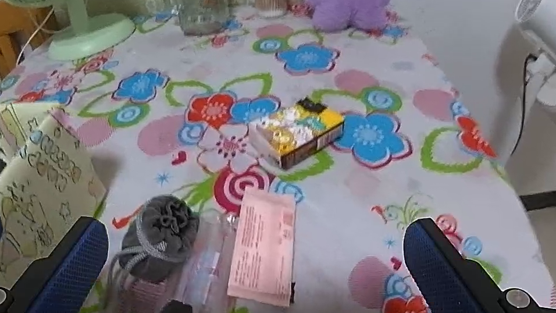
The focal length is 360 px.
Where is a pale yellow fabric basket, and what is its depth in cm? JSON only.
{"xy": [47, 169], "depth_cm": 21.5}
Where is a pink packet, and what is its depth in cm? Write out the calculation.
Location: (263, 252)
Edge pixels: (234, 242), (294, 251)
Span in the image = √((294 - 234)² + (251 - 242)²) = 61 px
Real span ≈ 4.0 cm
Depth = focal length × real span / span in the image = 360 × 4.0 / 61 = 23.6 cm
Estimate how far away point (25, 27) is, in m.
0.677
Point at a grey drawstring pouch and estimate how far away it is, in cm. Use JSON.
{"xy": [159, 235], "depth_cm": 20.2}
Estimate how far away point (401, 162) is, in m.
0.294
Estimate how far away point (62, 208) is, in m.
0.228
